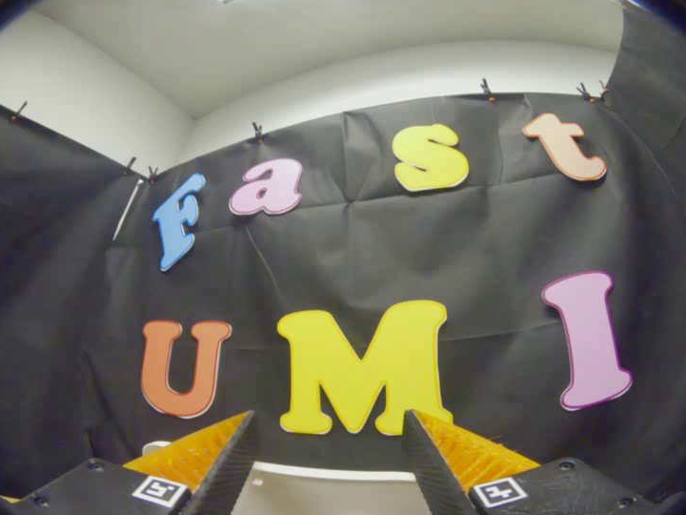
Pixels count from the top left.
(1) Checking: how far is the spot at 227,156 from my camera right now, in millimetres?
Solution: 992
(2) For the spot at 225,219 and the spot at 527,364, whose distance to the camera is larger?
Solution: spot at 225,219
(3) Let me know the depth of the spot at 256,213. [millimetres]
Solution: 798
(4) How distant is the spot at 227,156 from the spot at 381,158, in millimetres?
Solution: 580
(5) Need depth of the spot at 381,158 from the camera. [millimetres]
Solution: 762
(6) Is the spot at 133,118 out past 3000 mm from the camera? True or false?
Solution: False
